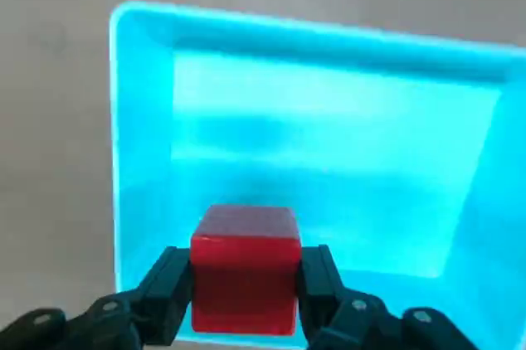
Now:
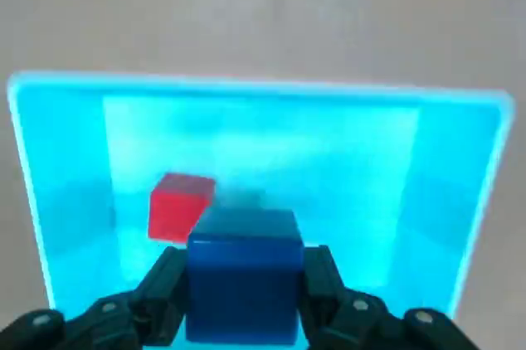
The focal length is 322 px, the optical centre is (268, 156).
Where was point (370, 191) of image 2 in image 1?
[436, 176]
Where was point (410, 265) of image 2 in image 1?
[476, 255]
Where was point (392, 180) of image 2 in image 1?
[460, 166]
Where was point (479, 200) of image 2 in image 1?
out of view
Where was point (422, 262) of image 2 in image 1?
[495, 250]
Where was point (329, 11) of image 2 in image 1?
out of view
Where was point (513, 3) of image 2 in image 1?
out of view
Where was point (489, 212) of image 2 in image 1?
out of view
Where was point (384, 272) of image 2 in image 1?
[440, 263]
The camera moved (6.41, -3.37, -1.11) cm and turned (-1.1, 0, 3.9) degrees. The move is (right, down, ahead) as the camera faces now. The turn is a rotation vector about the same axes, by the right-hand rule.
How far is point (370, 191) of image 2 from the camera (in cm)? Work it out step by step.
In image 1: (436, 176)
Lens distortion: small
Without the rotation = (436, 176) rotated by (1.1, 0, -3.9) degrees = (437, 158)
Disparity in x = 437 - 370 = 67 px
Pixels from centre = 437 - 268 = 169 px
Depth = (focal length * move right - pixels from centre * move ahead) / disparity = (322 * 6.41 - 169 * (-1.11)) / 67 = (2064.02 - (-187.59)) / 67 = 2251.61 / 67 = 33.6 cm
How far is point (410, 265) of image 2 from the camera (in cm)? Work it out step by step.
In image 1: (476, 255)
Lens distortion: small
Without the rotation = (476, 255) rotated by (1.1, 0, -3.9) degrees = (481, 234)
Disparity in x = 481 - 410 = 71 px
Pixels from centre = 481 - 268 = 213 px
Depth = (focal length * move right - pixels from centre * move ahead) / disparity = (322 * 6.41 - 213 * (-1.11)) / 71 = (2064.02 - (-236.43)) / 71 = 2300.45 / 71 = 32.4 cm
